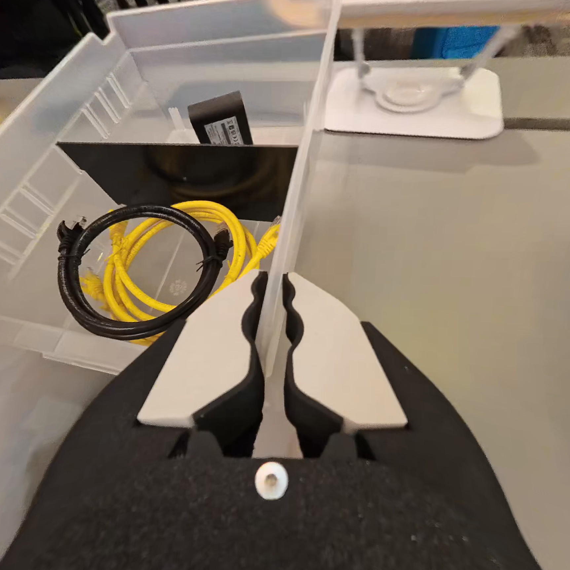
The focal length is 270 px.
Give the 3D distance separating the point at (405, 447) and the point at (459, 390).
about 18.2 cm
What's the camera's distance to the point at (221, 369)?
about 7.4 cm
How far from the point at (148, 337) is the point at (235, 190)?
about 12.9 cm
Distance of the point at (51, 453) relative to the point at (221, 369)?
about 23.8 cm
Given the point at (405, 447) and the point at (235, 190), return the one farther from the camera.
the point at (235, 190)
